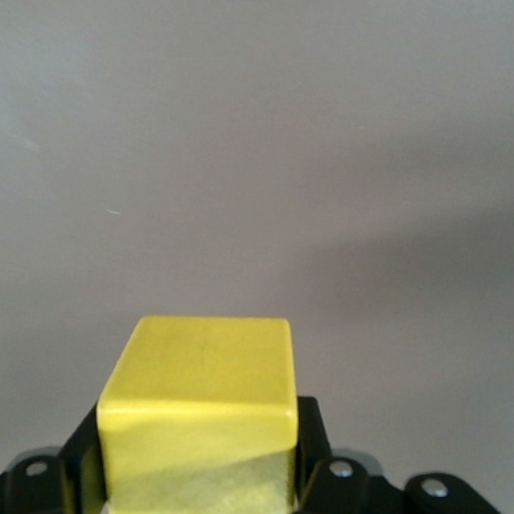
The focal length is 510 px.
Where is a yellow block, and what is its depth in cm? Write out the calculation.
Position in the image: (197, 402)
Edges: (101, 434), (296, 434)
Size in the image = 296 − 101 = 195 px
Physical size ≈ 5.0 cm
Depth = focal length × physical size / size in the image = 510 × 5.0 / 195 = 13.1 cm
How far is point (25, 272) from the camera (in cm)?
35.6
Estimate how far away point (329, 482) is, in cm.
10.9
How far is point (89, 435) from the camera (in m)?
0.13
